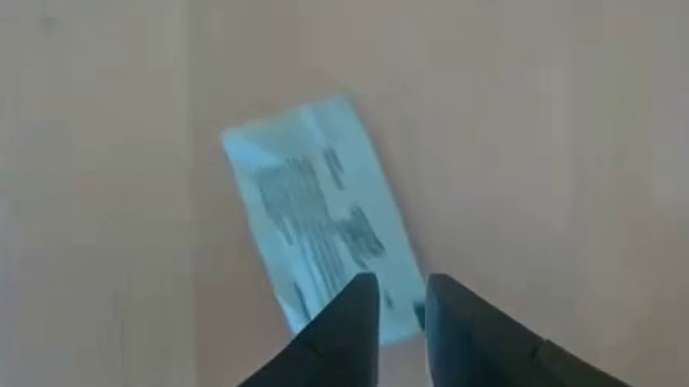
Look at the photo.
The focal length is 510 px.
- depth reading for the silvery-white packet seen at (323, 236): 12.3 centimeters
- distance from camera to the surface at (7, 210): 12.3 centimeters
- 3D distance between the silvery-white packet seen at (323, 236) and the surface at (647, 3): 9.8 centimeters
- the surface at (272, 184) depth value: 12.4 centimeters
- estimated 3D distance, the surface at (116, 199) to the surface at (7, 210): 2.6 centimeters
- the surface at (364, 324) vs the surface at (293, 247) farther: the surface at (293, 247)
